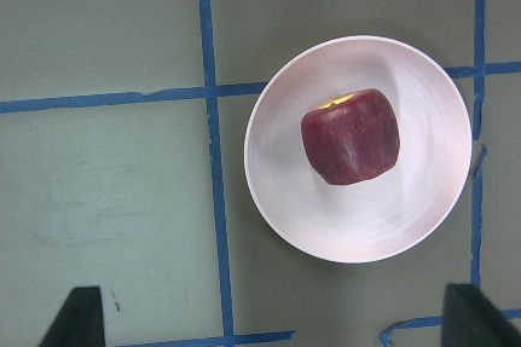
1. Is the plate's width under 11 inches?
yes
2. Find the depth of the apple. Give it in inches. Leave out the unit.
16.7
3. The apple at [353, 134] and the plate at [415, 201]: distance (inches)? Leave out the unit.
5.1
